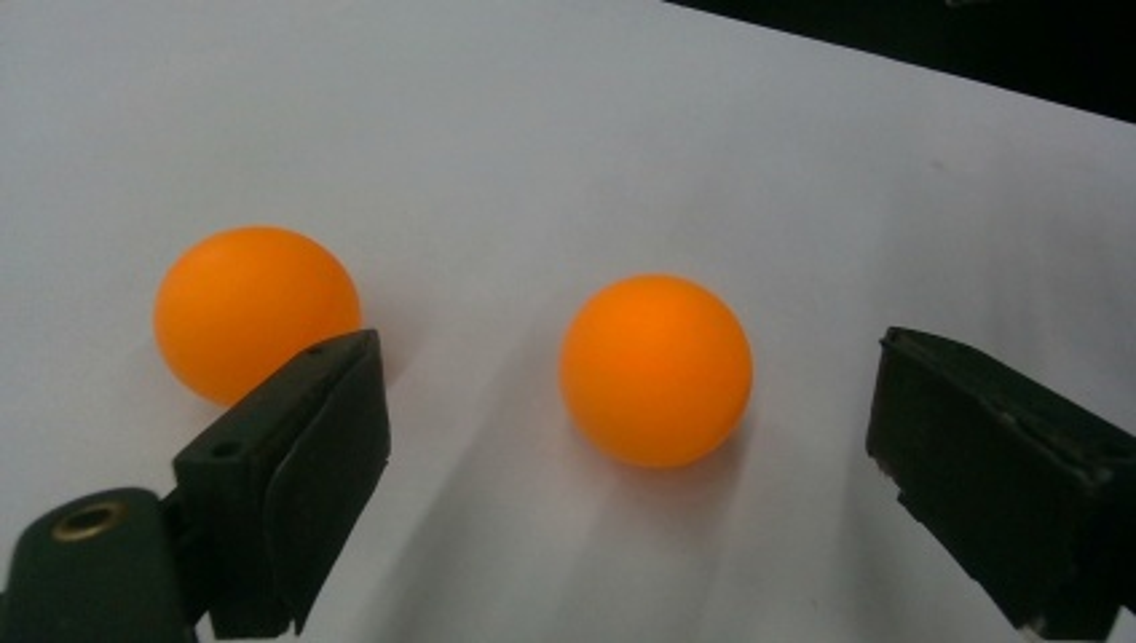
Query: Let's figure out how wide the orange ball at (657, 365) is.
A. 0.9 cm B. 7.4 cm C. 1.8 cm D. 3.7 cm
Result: D
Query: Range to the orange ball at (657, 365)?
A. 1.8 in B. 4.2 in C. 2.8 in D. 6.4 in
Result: B
